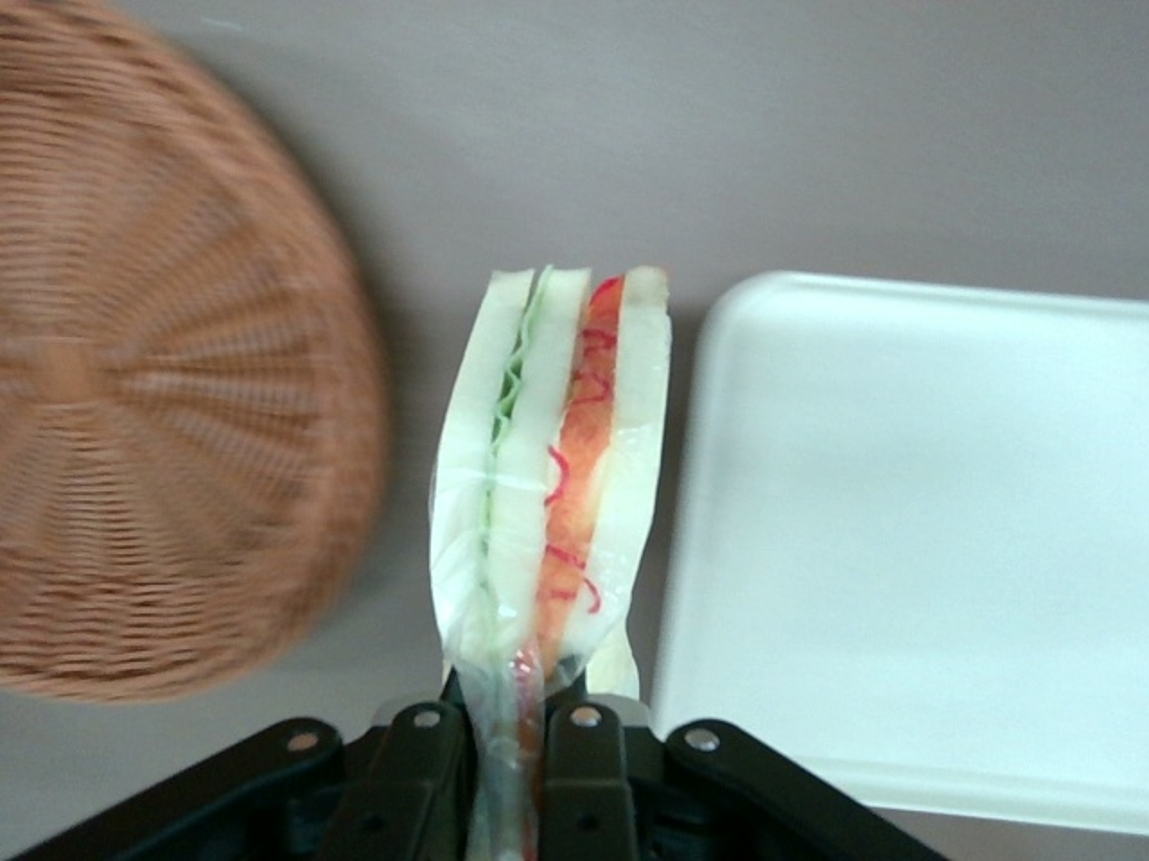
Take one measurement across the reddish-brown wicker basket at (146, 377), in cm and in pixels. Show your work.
Real span ≈ 25.4 cm
Opposite edges: (193, 63), (193, 689)
Span in pixels = 689 - 63 = 626 px
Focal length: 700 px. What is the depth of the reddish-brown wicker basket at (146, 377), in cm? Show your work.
Depth = focal length · real span / span in pixels = 700 · 25.4 / 626 = 28.4 cm
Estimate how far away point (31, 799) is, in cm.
40.5
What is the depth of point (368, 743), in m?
0.116
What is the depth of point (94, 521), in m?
0.329
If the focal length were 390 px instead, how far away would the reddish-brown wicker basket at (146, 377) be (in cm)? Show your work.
Depth = focal length · real span / span in pixels = 390 · 25.4 / 626 = 15.8 cm
